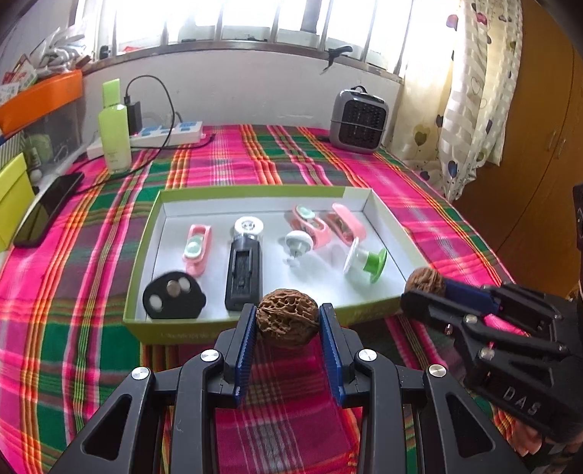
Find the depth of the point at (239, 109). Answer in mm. About 549 mm.
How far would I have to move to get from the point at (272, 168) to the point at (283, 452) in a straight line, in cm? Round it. About 34 cm.
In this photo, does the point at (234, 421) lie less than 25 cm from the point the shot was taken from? Yes.
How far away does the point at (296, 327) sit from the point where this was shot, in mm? About 100 mm.
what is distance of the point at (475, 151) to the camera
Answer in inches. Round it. About 27 in.
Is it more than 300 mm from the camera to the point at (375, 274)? No.
